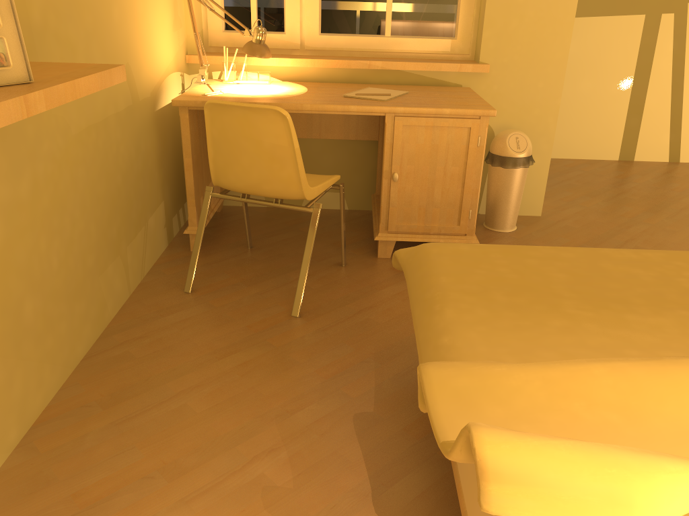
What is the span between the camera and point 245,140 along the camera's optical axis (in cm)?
224

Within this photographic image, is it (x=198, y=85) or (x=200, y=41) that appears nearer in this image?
(x=198, y=85)

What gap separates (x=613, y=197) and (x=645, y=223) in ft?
1.57

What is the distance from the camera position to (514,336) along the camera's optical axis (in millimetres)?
1411

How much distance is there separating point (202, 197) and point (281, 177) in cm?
78

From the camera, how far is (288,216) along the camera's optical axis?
3.35m

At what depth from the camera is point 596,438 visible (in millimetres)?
1097

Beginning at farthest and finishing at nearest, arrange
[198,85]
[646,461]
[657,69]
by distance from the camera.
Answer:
1. [657,69]
2. [198,85]
3. [646,461]

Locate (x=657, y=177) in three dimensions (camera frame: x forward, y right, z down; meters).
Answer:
(4.31, 2.26, -0.58)

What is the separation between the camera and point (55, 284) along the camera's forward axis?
182 cm

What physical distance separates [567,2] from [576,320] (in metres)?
2.17

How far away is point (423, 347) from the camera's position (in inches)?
57.2

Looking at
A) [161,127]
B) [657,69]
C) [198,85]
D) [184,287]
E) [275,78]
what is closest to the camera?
[184,287]

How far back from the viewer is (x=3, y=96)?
1050 mm

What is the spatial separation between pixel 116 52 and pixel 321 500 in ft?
5.72

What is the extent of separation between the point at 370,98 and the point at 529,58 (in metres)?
1.01

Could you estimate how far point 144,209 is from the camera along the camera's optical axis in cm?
258

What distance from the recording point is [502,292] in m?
1.62

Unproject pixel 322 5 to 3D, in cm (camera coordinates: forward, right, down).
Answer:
(319, -12, -135)

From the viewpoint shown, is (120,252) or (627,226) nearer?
(120,252)

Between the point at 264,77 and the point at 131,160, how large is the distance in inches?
37.6

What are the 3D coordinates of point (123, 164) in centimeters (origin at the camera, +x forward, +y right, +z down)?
(232, -86, -37)
